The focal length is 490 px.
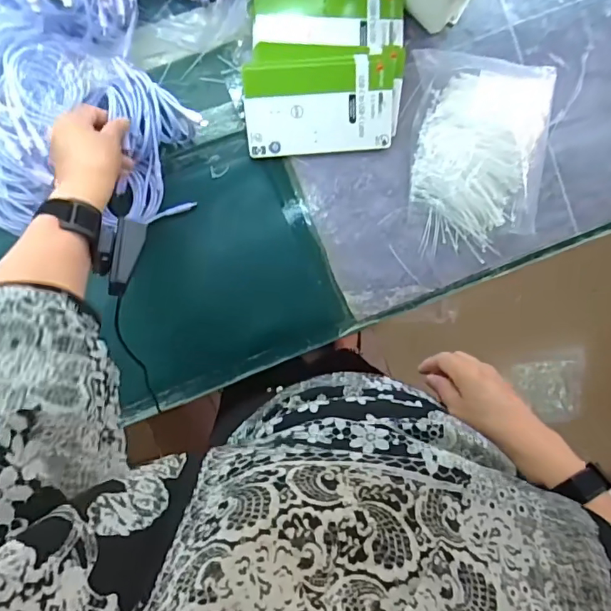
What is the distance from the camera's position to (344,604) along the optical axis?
0.645 ft

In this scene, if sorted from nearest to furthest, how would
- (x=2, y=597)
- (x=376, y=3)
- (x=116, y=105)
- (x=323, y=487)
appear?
(x=2, y=597) < (x=323, y=487) < (x=116, y=105) < (x=376, y=3)

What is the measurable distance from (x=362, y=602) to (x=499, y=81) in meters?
0.67

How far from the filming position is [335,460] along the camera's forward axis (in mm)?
249

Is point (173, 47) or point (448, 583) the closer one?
point (448, 583)

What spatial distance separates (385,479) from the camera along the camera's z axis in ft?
0.80

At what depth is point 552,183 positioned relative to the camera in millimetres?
677

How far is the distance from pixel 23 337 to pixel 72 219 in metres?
0.16

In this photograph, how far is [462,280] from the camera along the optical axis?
67.9cm

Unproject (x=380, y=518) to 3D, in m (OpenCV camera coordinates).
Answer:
(0.035, 0.100, 0.230)

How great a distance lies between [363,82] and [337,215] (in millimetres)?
163

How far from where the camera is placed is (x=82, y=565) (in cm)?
19.4

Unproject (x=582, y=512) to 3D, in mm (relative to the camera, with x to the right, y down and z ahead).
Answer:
(138, 103, 244)

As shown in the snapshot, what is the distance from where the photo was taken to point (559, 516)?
0.782 ft

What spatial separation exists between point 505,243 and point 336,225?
0.763ft

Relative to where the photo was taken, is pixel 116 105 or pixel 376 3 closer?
pixel 116 105

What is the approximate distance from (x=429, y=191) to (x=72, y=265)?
1.433 ft

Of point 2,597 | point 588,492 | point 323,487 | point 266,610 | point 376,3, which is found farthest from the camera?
point 376,3

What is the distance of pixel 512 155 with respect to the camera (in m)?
0.63

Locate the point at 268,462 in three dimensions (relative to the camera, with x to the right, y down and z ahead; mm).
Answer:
(-18, 79, 247)

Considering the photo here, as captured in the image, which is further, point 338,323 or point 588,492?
point 338,323

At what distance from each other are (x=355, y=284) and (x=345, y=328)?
0.06 metres

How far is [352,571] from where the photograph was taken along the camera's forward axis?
0.21 m
